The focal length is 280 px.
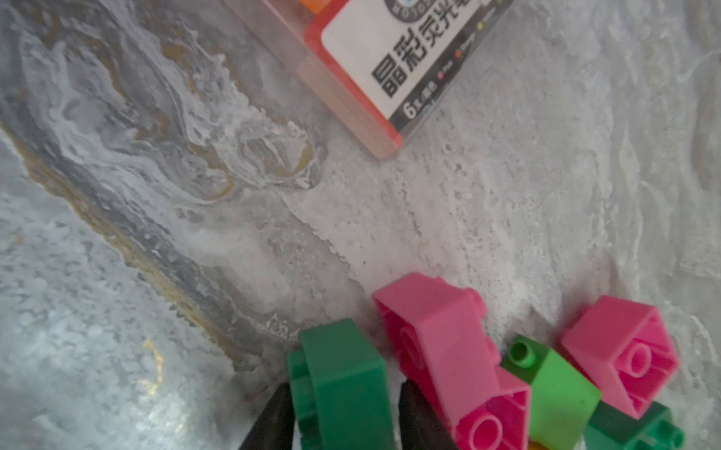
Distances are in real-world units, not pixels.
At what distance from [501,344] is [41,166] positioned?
16.9 centimetres

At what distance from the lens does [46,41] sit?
7.1 cm

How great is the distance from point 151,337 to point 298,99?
83 millimetres

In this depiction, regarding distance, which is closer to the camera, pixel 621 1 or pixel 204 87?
pixel 204 87

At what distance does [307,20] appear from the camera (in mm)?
81

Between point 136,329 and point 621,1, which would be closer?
point 136,329

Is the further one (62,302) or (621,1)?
(621,1)

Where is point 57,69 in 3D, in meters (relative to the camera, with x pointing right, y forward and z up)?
(-0.081, 0.072, 0.039)

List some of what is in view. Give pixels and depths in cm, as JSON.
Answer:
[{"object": "highlighter pack", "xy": [386, 47], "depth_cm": 8.3}, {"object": "green brick", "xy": [341, 371], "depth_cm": 7.0}, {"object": "pink brick", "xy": [442, 348], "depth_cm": 7.8}]

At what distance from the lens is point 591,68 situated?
134mm

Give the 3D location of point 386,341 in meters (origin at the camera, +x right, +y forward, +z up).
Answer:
(0.009, 0.105, -0.042)

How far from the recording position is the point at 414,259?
108 mm

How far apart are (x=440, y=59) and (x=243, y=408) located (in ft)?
0.402

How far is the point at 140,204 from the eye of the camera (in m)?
0.079

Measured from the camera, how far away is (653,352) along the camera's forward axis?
129 mm

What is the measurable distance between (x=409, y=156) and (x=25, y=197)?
0.115 m

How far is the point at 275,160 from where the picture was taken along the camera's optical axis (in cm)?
9.1

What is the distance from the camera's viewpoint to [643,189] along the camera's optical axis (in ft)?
0.486
